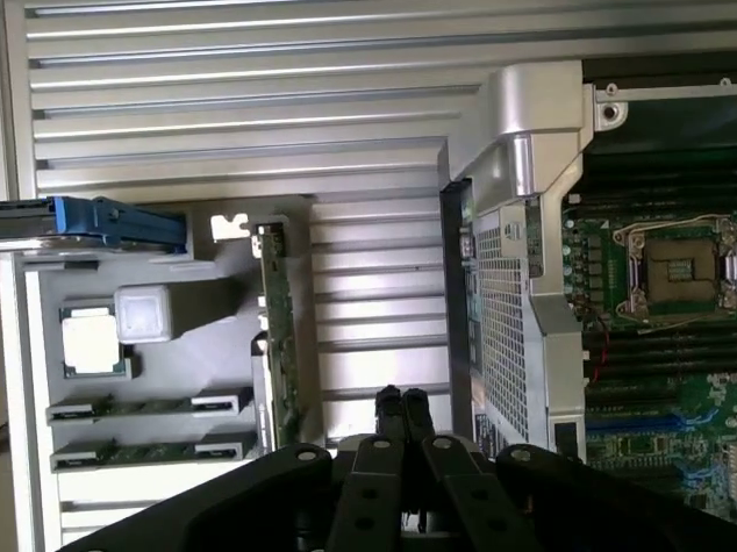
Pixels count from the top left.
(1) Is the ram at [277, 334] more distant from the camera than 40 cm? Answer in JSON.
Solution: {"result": false}
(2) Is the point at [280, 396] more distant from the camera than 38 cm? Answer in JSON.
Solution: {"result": false}
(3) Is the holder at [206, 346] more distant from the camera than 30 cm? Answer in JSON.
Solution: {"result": true}
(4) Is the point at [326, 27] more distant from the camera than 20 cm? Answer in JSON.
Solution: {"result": true}
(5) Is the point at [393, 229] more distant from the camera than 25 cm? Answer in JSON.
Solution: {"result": true}
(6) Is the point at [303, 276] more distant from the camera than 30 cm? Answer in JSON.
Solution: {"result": true}
